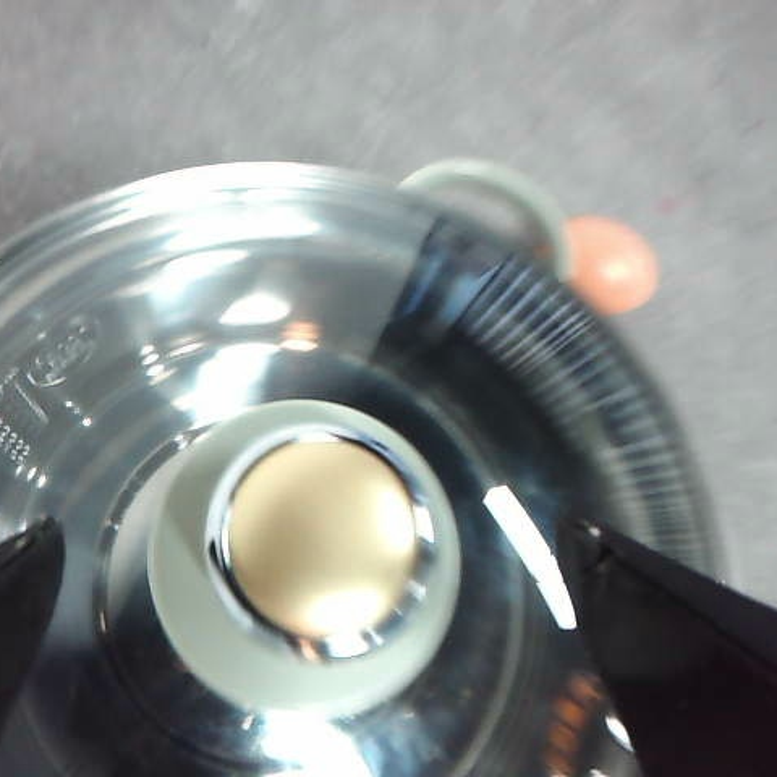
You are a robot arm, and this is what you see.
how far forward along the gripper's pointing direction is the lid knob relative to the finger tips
Roughly 10 mm.
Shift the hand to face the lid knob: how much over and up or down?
Left by 1 mm, then down by 10 mm.
